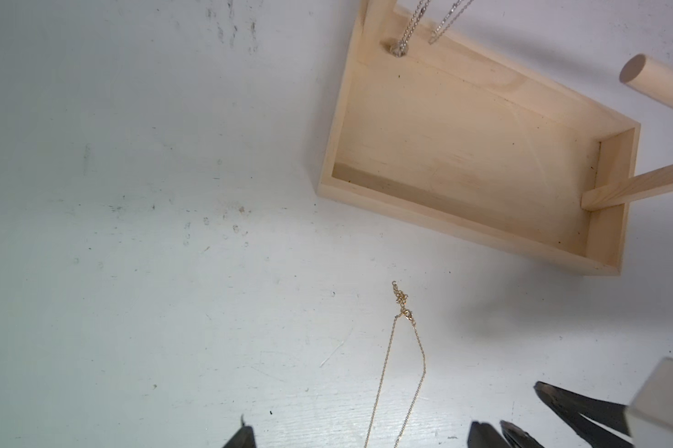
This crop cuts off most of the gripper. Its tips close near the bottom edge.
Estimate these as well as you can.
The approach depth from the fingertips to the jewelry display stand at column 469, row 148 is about 10in.
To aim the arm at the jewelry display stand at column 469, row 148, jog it 4in right and 2in up.
